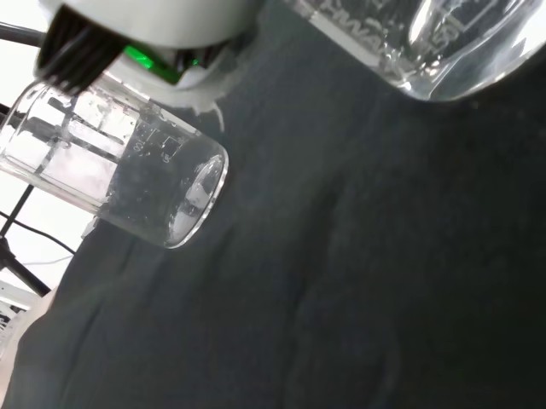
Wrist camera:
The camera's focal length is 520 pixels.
- pixel (477,315) or pixel (95,172) in front: Pixel (477,315)
- pixel (154,265) depth (from camera): 11.2 inches
- pixel (154,247) distance from lens: 11.9 inches
- greater camera distance (pixel (351,334), pixel (432,371)): Pixel (351,334)
- distance from pixel (512,197) to pixel (432,371): 1.5 inches
- estimated depth of pixel (512,197): 4.1 inches
